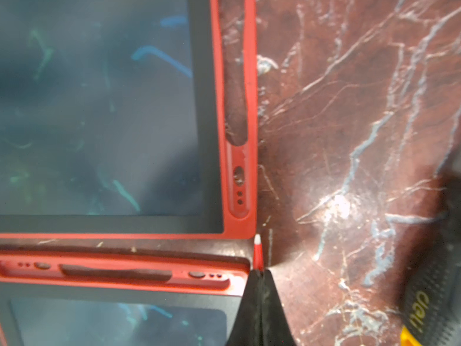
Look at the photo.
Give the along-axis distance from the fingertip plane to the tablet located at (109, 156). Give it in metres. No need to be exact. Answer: 0.02 m
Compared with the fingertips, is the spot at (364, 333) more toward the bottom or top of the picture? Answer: bottom
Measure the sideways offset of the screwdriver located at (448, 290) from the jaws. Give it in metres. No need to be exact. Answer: right: 0.08 m
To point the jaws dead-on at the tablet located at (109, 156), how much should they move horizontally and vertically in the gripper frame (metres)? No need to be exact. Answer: left: 0.07 m, then up: 0.05 m
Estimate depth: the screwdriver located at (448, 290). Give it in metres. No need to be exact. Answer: 0.08 m
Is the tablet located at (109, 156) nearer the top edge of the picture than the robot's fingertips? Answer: yes
